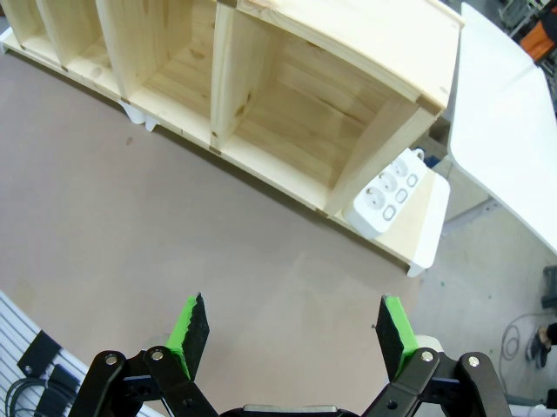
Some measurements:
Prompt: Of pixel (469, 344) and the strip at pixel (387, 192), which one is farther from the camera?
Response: Pixel (469, 344)

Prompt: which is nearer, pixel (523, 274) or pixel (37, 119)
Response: Pixel (37, 119)

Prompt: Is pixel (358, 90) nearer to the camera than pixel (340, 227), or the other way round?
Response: Pixel (358, 90)

